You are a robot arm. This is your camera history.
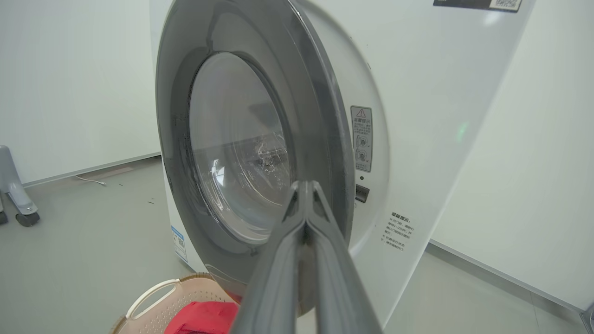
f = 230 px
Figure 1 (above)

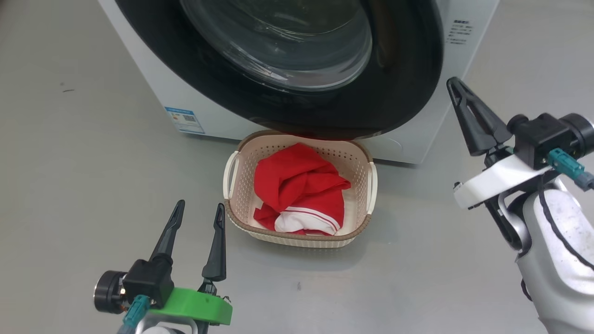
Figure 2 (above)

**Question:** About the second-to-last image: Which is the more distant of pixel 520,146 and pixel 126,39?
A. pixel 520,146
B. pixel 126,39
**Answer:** B

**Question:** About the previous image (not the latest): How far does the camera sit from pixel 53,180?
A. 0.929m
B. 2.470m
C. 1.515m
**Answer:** A

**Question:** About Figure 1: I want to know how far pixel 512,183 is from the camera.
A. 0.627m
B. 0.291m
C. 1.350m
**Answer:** A

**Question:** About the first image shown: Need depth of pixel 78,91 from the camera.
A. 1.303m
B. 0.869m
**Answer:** B

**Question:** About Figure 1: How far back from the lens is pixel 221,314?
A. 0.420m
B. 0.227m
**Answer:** A

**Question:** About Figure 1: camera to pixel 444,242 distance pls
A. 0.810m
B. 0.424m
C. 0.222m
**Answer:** A

